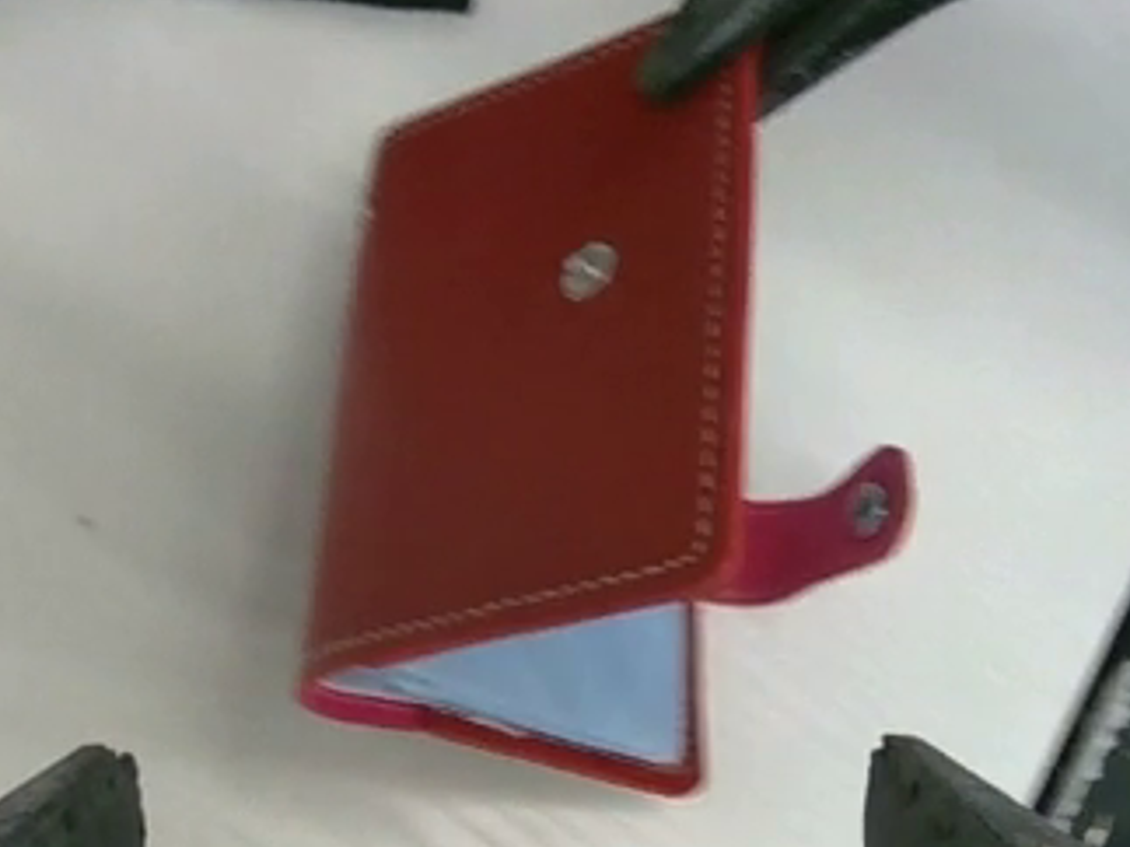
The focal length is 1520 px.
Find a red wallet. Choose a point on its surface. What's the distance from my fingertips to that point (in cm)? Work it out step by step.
Where the fingertips would meet: at (501, 779), depth ≈ 14.9 cm
Red wallet: at (544, 523), depth ≈ 19.0 cm
Forward = object depth - fingertip depth = 19.0 - 14.9 = 4.1 cm
Right of the fingertips ≈ 0.5 cm
Down from the fingertips ≈ -2.7 cm
Distance = √(forward² + right² + down²) = √(4.1² + 0.5² + (-2.7)²) = 4.9 cm
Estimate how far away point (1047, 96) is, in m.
0.347
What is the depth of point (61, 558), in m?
0.257
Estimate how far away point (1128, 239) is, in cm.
33.9
